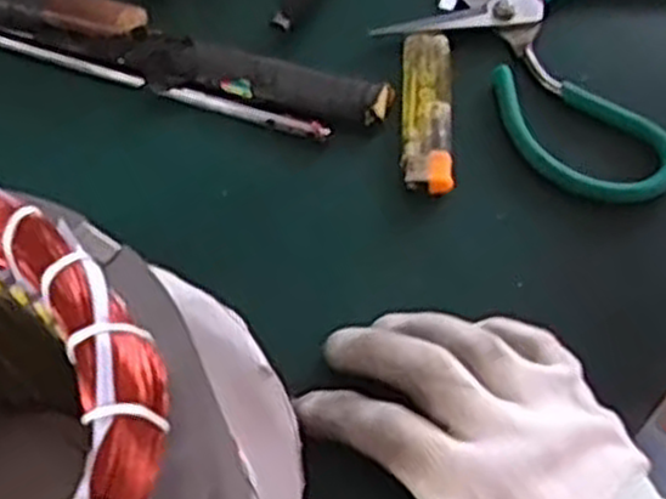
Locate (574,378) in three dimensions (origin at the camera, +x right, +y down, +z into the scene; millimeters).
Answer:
(94, 50, 366)

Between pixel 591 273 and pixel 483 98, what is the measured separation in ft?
0.327

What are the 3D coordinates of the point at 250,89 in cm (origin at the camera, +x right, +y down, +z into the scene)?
(-3.9, -7.7, 45.2)

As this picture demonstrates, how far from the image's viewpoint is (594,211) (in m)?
0.423

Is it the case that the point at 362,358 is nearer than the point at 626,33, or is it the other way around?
the point at 362,358

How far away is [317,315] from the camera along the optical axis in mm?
398

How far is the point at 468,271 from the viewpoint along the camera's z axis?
0.412m

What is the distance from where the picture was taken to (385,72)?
0.455 metres

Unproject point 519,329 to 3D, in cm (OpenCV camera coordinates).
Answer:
(7.4, 3.2, 37.2)

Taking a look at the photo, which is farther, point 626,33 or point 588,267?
point 626,33

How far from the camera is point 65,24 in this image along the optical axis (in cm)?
46.2

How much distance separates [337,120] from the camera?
1.454 ft

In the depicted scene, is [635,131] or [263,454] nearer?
[263,454]

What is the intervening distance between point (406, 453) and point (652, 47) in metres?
0.250

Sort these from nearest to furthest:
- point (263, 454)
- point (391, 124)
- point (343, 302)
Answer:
point (263, 454)
point (343, 302)
point (391, 124)

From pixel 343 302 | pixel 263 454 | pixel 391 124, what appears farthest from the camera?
pixel 391 124

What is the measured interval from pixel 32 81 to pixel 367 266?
196 millimetres

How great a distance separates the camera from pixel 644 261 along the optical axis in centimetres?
41.5

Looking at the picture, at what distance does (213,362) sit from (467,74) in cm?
18.9

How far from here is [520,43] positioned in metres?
0.462

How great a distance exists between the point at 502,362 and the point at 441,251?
0.244ft

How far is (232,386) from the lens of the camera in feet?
1.225

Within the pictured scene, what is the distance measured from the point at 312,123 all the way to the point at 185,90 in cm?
6.6
